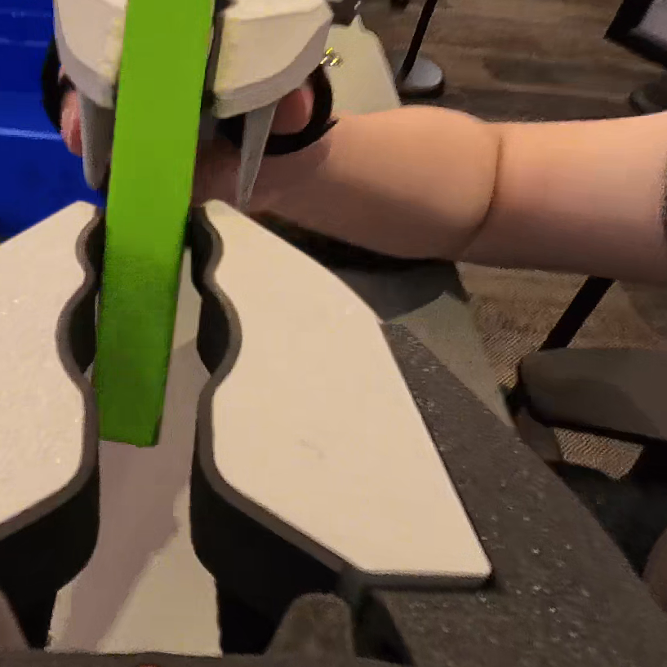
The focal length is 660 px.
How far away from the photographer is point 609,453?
1378mm

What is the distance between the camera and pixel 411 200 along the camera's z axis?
0.423 metres

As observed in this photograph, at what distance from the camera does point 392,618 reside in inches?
2.65

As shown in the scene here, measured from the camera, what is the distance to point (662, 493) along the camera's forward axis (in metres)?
0.630

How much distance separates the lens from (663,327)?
1.704m

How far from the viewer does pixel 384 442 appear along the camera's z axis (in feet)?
0.274
